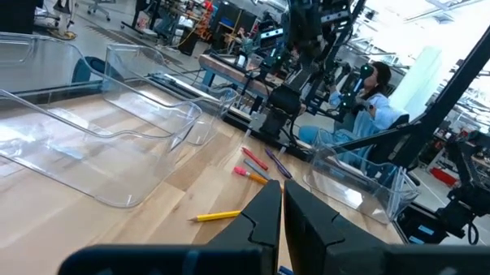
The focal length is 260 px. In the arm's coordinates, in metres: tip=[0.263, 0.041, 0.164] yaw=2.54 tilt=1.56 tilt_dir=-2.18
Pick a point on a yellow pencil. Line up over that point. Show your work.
Yellow pencil: at (208, 217)
Where the gripper would land: below the image
Error right in the image: about -0.008 m
Error up in the image: about 0.201 m
Image right, in the arm's axes = (cos(yaw), sin(yaw)) = (cos(2.54), sin(2.54)) = (-0.824, 0.566)
Image up, in the arm's axes = (-sin(yaw), cos(yaw)) = (-0.566, -0.824)
Move = error right * image right + error up * image up = -0.008 * (-0.824, 0.566) + 0.201 * (-0.566, -0.824) = (-0.107, -0.170) m
Goal = tip + move = (0.263, 0.041) + (-0.107, -0.170) = (0.156, -0.129) m
Distance to move = sqrt((-0.107)^2 + (-0.170)^2) = 0.201 m
Already lined up (within 0.02 m)? 0.201 >= 0.02, so no
